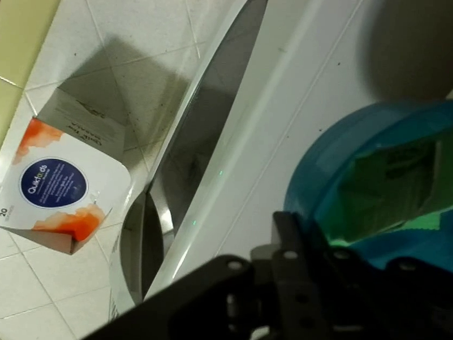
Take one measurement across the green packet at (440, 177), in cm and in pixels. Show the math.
Real size ≈ 2.9 cm
Edges: (427, 136), (451, 209)
Size in pixels = √((451 − 427)² + (209 − 136)²) = 77 px
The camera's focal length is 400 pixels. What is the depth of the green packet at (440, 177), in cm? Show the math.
Distance from the camera = focal length × real size / size in pixels = 400 × 2.9 / 77 = 15.1 cm
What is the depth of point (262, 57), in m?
0.288
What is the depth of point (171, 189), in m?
0.553
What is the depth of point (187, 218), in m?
0.328
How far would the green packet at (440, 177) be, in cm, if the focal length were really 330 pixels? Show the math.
Distance from the camera = focal length × real size / size in pixels = 330 × 2.9 / 77 = 12.4 cm
